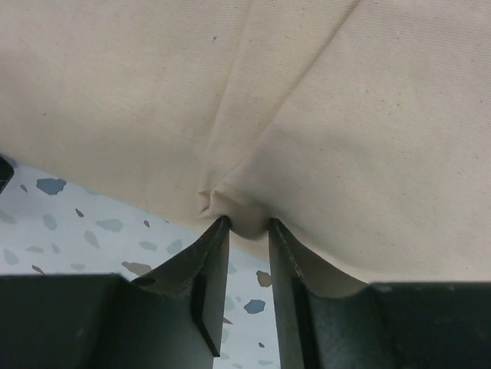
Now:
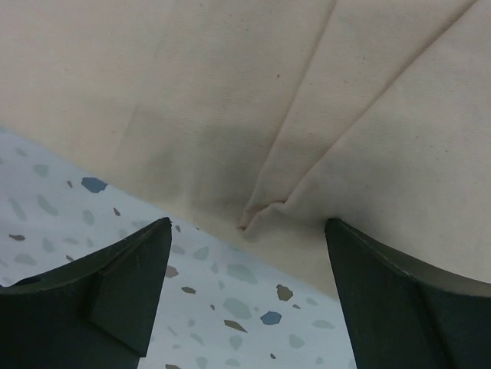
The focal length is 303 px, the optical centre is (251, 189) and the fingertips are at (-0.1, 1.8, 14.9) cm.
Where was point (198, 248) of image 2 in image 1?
[171, 242]
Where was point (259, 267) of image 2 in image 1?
[235, 254]
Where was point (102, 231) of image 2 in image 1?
[67, 235]
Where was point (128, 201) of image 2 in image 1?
[90, 200]
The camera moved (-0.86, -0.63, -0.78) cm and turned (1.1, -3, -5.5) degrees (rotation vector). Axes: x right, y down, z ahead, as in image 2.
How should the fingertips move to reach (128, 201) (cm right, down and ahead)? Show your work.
Match in image 1: (90, 200)
Lens distortion: small
With the camera's turn undone = (90, 200) rotated by (-1.1, 3, 5.5) degrees = (109, 191)
Disparity in x = 109 − 128 = -19 px
Pixels from centre = 109 − 251 = -142 px
Depth = (focal length × move right − pixels from centre × move ahead) / disparity = (303 × (-0.86) − (-142) × (-0.78)) / (-19) = (-260.58 − 110.76) / (-19) = -371.34 / (-19) = 19.5 cm
Right of the camera = (x − centre x) × depth / focal length = (128 − 251) × 19.5 / 303 = -7.9 cm
Down from the camera = (y − centre y) × depth / focal length = (201 − 189) × 19.5 / 303 = 0.8 cm
Offset = (right, down, depth) − fingertips = (-7.9, 0.8, 19.5) − (-0.1, 1.8, 14.9) = (-7.8, -1.0, 4.6) cm
Would the fingertips close on that exact spot? no
